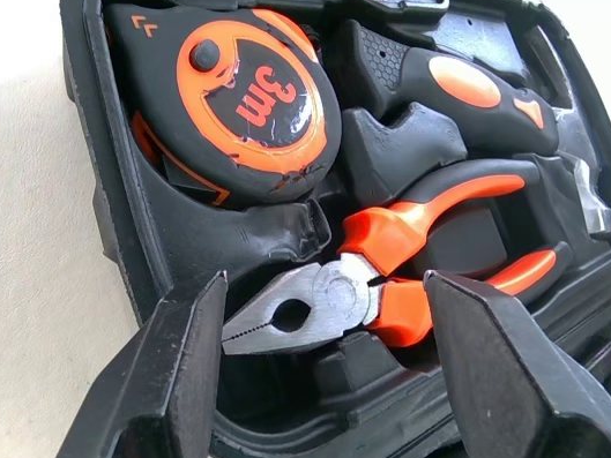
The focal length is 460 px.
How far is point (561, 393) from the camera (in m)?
0.060
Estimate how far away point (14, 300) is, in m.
0.126
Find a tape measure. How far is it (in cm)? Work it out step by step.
Pixel: (232, 94)
Opposite edges: (218, 205), (225, 12)
Apparent span = sqrt((225 - 218)^2 + (205 - 12)^2) = 193 px
Real span ≈ 5.2 cm
Depth = focal length * real span / apparent span = 460 * 5.2 / 193 = 12.4 cm
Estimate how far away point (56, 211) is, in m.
0.136
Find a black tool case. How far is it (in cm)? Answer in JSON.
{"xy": [355, 411], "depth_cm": 11.8}
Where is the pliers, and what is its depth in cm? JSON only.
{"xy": [306, 308], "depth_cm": 12.2}
